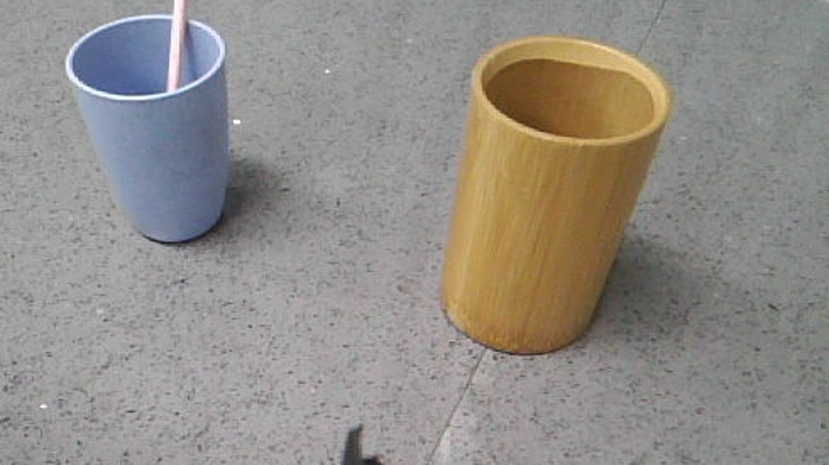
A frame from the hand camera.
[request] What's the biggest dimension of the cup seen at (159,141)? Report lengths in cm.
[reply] 11.9
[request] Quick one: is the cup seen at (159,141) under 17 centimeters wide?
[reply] Yes
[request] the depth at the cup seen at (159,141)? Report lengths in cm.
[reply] 41.2
